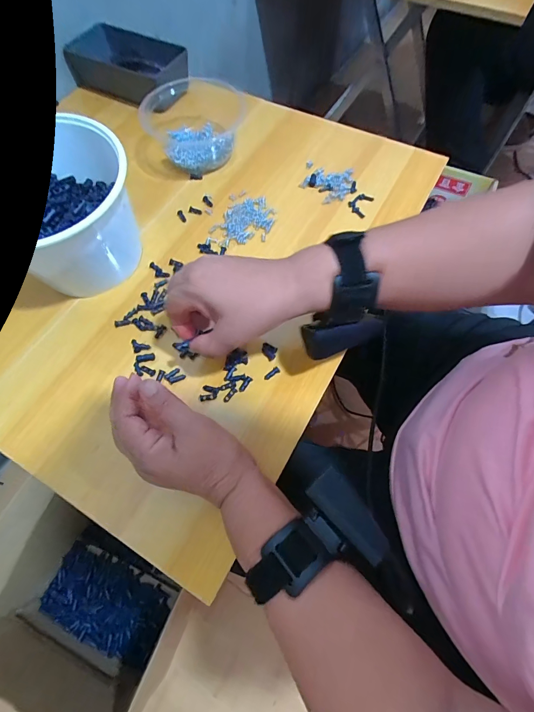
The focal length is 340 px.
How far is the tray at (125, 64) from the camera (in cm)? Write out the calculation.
Endpoints: (68, 42), (187, 77)
Physical span ≈ 19.6 cm
Apparent span = √((187 − 68)² + (77 − 42)²) = 124 px
Distance from the camera = focal length × physical span / apparent span = 340 × 19.6 / 124 = 53.7 cm
